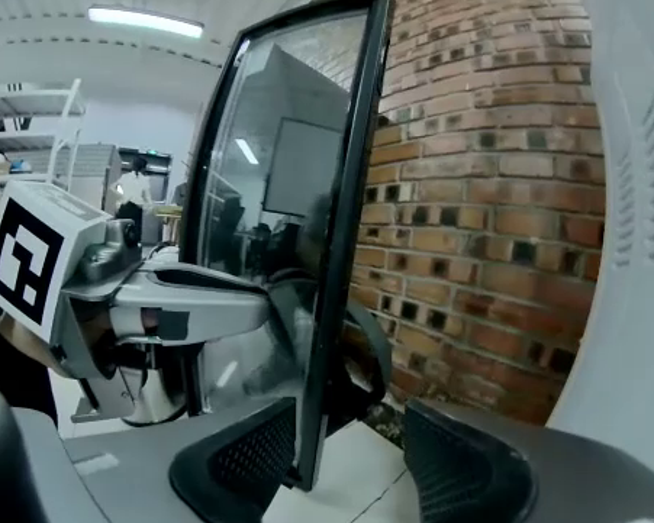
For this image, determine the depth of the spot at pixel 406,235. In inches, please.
21.1 in
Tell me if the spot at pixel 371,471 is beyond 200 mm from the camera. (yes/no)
yes
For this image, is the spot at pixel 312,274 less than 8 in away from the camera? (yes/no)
no
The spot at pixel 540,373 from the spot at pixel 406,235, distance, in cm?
42.8 cm
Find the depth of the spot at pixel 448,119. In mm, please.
457 mm
